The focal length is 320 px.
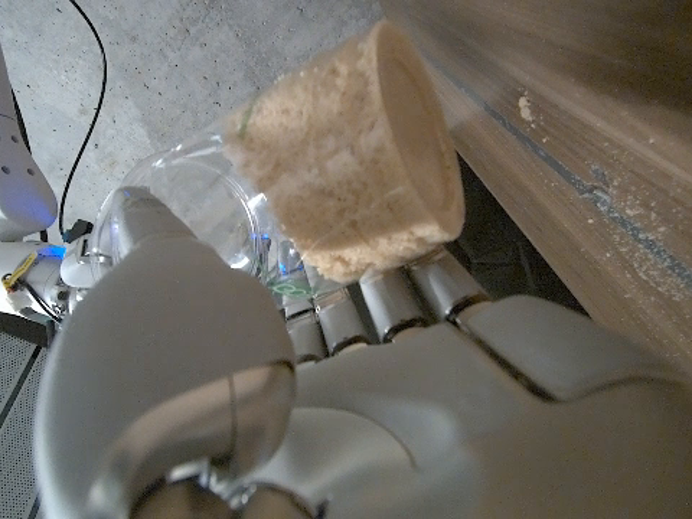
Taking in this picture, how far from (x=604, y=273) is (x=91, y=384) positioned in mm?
424

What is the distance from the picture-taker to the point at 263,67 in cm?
74.7

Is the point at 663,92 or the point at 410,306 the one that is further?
the point at 663,92

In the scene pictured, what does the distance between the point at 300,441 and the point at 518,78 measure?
330mm

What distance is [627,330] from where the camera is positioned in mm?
382

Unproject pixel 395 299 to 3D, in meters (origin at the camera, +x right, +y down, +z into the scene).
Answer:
(0.015, 0.012, 0.105)

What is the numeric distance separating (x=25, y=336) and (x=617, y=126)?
66.37 inches

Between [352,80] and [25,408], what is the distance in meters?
1.539

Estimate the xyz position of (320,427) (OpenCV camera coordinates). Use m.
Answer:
(-0.005, 0.030, 0.061)

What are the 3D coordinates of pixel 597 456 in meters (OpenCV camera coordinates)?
(0.038, 0.028, 0.055)

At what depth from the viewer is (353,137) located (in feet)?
0.281

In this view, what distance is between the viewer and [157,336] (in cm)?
4.7

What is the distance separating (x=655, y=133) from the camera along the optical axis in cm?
19.1

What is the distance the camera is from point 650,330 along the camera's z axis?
32.8 centimetres

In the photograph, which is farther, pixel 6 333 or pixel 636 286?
pixel 6 333

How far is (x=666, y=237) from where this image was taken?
0.758ft

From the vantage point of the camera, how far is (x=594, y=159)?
258 millimetres

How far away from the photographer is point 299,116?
8.9cm

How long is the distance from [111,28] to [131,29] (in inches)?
1.64

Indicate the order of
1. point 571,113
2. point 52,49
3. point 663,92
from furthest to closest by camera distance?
point 52,49, point 571,113, point 663,92

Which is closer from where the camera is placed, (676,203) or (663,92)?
(663,92)

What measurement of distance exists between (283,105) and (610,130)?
0.223m

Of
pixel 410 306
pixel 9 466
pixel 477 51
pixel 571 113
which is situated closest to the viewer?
pixel 410 306
